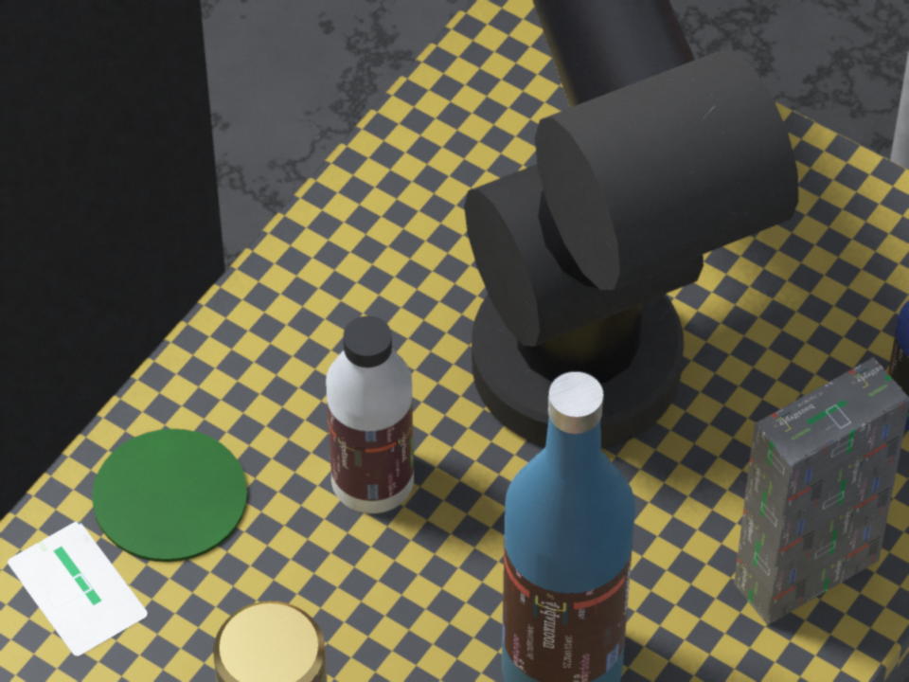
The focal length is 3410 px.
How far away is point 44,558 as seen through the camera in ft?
7.168

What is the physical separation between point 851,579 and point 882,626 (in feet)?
0.127

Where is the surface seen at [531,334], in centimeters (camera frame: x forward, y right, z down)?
(213.2, 4.8, -0.4)

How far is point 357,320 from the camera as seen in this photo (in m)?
2.096

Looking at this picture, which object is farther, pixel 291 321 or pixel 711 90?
pixel 291 321

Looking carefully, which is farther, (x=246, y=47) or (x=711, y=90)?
(x=246, y=47)

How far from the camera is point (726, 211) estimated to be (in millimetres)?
1930

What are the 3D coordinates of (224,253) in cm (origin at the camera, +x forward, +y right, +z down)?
(336.0, -22.6, -8.6)

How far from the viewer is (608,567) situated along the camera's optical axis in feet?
6.518

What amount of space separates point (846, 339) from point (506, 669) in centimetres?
35.0

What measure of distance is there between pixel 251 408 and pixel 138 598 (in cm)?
16.0

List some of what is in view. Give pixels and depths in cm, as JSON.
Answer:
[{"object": "coaster", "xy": [169, 494], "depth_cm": 220.9}]

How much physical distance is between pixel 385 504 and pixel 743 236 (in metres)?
0.358

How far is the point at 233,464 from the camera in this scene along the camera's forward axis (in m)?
2.222

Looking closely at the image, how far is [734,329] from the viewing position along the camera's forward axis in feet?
7.512

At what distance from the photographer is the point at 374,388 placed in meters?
2.104

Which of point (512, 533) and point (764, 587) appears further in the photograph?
point (764, 587)

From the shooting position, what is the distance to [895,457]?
2082 mm
